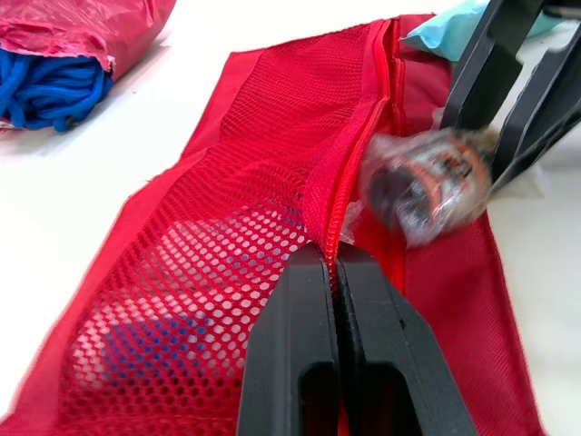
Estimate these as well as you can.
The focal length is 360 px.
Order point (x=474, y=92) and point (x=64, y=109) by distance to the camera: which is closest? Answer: point (x=474, y=92)
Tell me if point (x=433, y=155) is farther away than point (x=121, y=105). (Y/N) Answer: N
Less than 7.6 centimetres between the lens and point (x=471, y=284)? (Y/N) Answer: N
